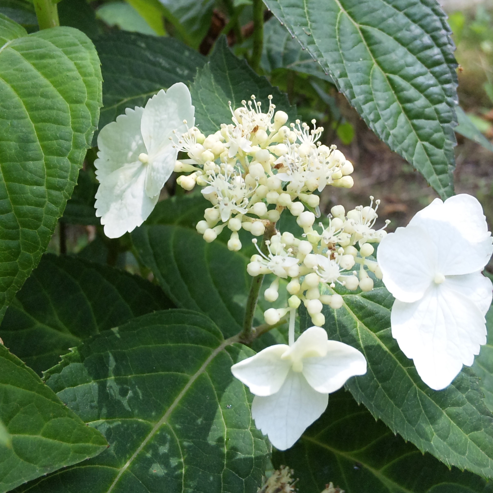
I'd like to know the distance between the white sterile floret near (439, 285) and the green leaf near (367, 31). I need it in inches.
2.7

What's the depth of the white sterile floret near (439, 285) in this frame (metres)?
0.195

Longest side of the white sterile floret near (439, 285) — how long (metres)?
0.043

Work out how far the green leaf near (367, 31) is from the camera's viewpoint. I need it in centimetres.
21.4

